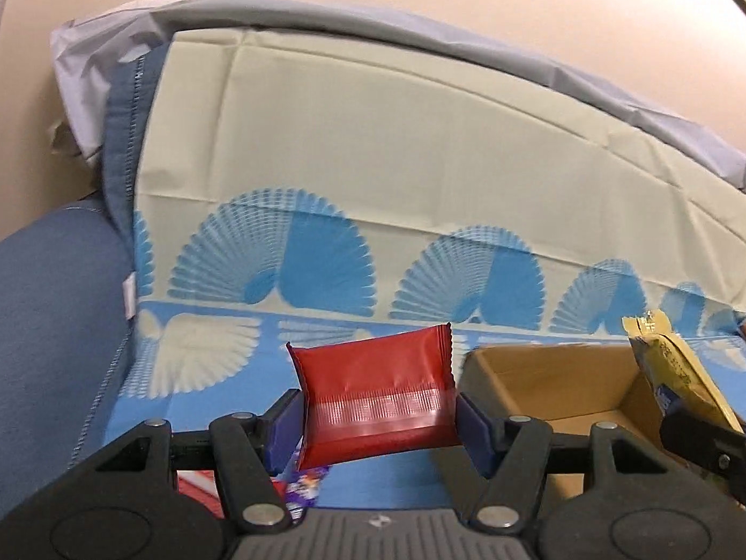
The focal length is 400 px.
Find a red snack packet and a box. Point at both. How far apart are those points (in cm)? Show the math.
Red snack packet: pixel (375, 396), depth: about 14.4 cm
Box: pixel (528, 380), depth: about 37.0 cm
Difference across the image: about 15.2 cm
Depth difference = 37.0 - 14.4 = 22.6 cm
Straight-line distance = sqrt(difference across the image^2 + depth difference^2) = sqrt(15.2^2 + 22.6^2) = 27.2 cm
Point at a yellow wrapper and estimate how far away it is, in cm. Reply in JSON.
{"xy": [678, 380], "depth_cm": 12.8}
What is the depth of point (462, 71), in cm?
50.6
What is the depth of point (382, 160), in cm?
50.1
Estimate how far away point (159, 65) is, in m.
0.382
